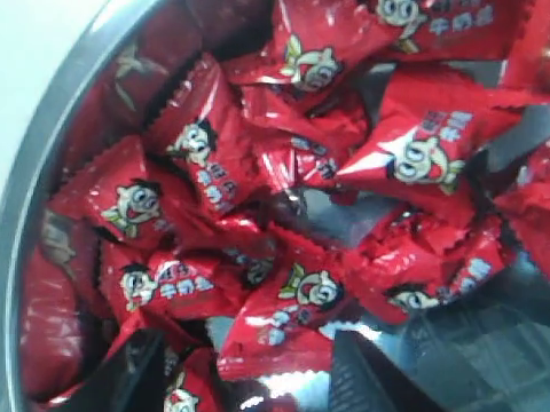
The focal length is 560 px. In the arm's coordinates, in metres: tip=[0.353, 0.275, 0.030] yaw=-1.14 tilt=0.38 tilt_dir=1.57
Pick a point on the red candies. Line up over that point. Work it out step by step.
Red candies: at (290, 310)
Spot straight below the gripper: (271, 341)
Offset right in the picture ≈ 0.003 m
Offset up in the picture ≈ 0.007 m
Picture right, in the arm's axes = (cos(yaw), sin(yaw)) = (cos(-1.14), sin(-1.14)) = (0.418, -0.909)
Picture up, in the arm's axes = (-sin(yaw), cos(yaw)) = (0.909, 0.418)
Move = offset right × picture right + offset up × picture up = 0.003 × (0.418, -0.909) + 0.007 × (0.909, 0.418) = (0.008, 0.000) m
Goal = tip + move = (0.353, 0.275) + (0.008, 0.000) = (0.361, 0.275) m
Length of the move = √(0.008² + 0.000²) = 0.008 m
Lined up before moving (within 0.02 m)? 0.008 < 0.02, so yes
